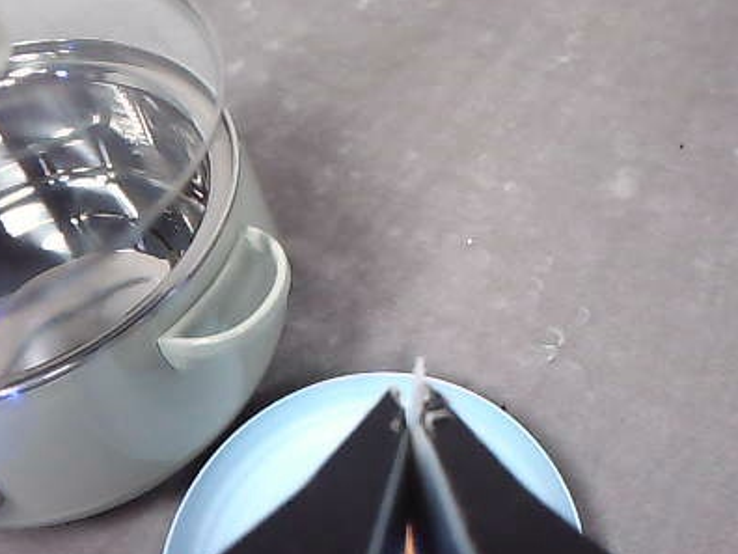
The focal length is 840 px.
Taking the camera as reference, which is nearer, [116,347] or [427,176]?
[116,347]

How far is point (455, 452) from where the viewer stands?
10.6 centimetres

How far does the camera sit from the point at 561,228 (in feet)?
1.737

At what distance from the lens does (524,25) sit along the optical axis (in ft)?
2.155

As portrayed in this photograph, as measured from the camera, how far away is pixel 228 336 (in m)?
0.383

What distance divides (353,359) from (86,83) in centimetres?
21.7

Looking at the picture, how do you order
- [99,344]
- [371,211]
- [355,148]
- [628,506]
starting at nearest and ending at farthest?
[99,344]
[628,506]
[371,211]
[355,148]

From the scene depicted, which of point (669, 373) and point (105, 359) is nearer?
point (105, 359)

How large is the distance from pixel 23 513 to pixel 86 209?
0.191m

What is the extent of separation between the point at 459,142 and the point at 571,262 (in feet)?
0.420

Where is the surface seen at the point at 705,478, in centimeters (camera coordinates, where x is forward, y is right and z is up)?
(42.2, 17.0, -10.2)

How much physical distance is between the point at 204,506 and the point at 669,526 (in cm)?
23.2

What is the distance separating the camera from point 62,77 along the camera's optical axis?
478mm

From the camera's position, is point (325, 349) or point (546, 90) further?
point (546, 90)

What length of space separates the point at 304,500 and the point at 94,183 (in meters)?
0.457

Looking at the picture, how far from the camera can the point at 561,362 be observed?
0.472 metres

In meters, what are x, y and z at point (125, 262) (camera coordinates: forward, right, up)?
(0.531, -0.151, 0.010)

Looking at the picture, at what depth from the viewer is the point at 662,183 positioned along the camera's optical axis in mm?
542

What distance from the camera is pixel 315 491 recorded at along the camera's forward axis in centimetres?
9.5

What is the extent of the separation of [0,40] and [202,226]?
116mm

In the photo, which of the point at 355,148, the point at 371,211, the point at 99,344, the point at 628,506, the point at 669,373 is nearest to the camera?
the point at 99,344

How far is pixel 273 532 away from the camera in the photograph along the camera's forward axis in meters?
0.087

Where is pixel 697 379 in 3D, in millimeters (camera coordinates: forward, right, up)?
(456, 180, -56)
